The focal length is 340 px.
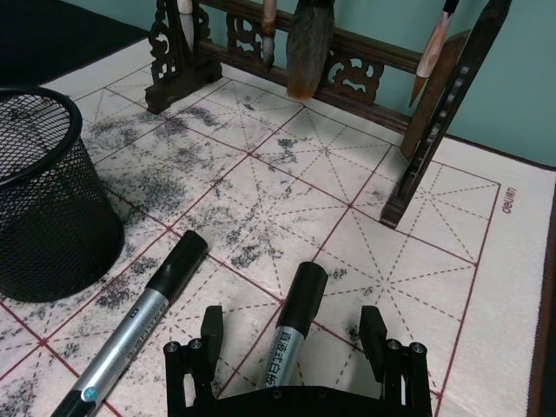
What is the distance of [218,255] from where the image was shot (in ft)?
0.777

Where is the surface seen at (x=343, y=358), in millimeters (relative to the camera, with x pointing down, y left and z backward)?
(86, -39, -195)

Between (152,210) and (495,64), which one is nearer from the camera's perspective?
(152,210)

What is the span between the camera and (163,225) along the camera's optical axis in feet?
0.822

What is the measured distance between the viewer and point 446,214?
0.272 metres

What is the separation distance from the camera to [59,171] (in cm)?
16.5

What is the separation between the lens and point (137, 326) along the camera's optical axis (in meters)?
0.187

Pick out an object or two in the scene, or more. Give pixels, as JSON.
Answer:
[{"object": "round black wire-mesh cup", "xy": [43, 209]}]

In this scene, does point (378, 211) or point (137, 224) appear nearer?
point (137, 224)

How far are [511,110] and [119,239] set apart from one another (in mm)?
350

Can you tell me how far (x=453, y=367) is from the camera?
192 millimetres

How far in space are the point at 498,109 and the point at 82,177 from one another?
1.137ft

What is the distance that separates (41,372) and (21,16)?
0.512 meters

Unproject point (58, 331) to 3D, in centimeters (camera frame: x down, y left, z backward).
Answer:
(7.1, 12.6, -19.6)

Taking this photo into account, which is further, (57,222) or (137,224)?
(137,224)

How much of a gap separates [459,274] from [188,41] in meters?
0.293

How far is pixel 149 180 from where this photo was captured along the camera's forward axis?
0.917ft

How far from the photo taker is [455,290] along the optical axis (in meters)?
0.225
